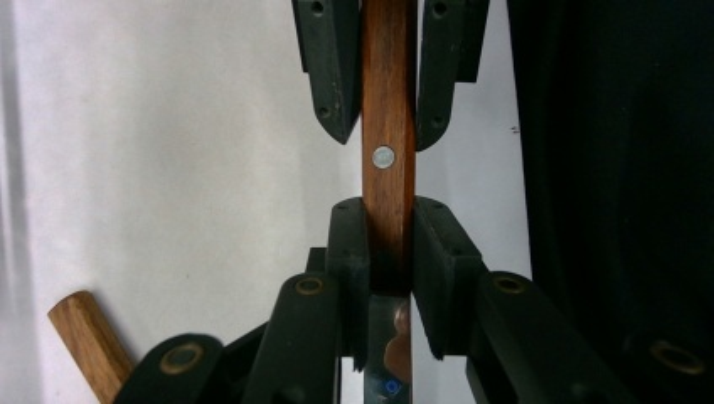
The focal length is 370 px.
<question>Give me the direct distance from the point at (160, 71) to the wooden handle located at (388, 101). (in inches) Round it. Number only.</question>
<answer>5</answer>
<question>Seen from the camera, which is farther off, the wooden handle located at (388, 101) or the point at (684, 214)?</question>
<answer>point at (684, 214)</answer>
<question>From the viewpoint of this shot, is the point at (150, 258) under 9.4 inches away? (yes/no)</question>
<answer>yes</answer>
<question>What margin of depth does the point at (226, 127) have over the point at (388, 357) in inches? Round it. Number only.</question>
<answer>3</answer>
<question>What distance separates the point at (463, 327) from the camera in inches? Round it. Number only.</question>
<answer>3</answer>
<question>From the camera's point of view, is the point at (160, 71) or the point at (356, 95) farther away?</question>
<answer>point at (160, 71)</answer>
<question>how far away is the point at (150, 258) from the point at (463, 327)
(in inches) Round it. Number only.</question>
<answer>6</answer>
